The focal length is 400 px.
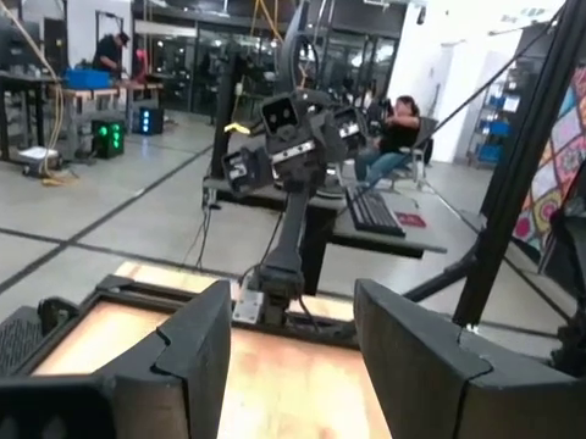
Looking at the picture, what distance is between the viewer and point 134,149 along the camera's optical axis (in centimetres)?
539.8

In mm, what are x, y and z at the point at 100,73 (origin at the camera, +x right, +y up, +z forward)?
(-2276, 1726, 4475)

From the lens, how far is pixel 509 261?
3.782 meters

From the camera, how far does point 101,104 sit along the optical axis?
16.255 ft

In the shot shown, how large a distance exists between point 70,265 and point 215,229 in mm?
1232

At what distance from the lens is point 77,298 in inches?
85.08

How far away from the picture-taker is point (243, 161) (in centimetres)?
49.7

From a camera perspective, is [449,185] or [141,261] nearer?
[141,261]

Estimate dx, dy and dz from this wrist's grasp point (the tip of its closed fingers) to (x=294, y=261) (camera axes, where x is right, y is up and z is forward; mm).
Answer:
(1, -62, 663)

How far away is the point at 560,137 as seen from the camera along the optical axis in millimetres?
3684

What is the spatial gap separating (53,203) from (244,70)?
9.363 ft

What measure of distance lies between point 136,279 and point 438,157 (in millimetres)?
5466

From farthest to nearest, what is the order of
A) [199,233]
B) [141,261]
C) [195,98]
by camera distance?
[195,98] > [199,233] > [141,261]

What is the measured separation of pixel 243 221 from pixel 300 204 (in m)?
2.890

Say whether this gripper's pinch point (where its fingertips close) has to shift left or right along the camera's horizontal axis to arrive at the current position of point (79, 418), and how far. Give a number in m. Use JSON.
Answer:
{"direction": "left", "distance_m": 0.019}

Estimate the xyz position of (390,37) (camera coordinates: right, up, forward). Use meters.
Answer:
(1.142, 2.178, 4.841)

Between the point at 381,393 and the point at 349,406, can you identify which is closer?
the point at 381,393

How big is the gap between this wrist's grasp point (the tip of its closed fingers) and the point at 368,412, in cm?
62.9

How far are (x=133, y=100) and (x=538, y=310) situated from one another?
5150 mm

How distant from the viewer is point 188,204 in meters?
3.849

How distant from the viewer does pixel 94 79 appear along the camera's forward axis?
14.500 ft

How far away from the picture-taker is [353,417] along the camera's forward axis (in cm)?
63.7

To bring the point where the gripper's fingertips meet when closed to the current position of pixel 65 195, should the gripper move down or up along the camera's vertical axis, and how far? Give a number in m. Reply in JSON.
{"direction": "up", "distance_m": 0.243}

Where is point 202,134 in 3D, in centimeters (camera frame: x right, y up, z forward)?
(-137.4, 127.0, 583.5)

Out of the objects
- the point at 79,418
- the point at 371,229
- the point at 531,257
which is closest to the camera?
the point at 79,418

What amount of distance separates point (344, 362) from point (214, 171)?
77.4 centimetres

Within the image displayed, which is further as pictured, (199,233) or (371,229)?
(199,233)
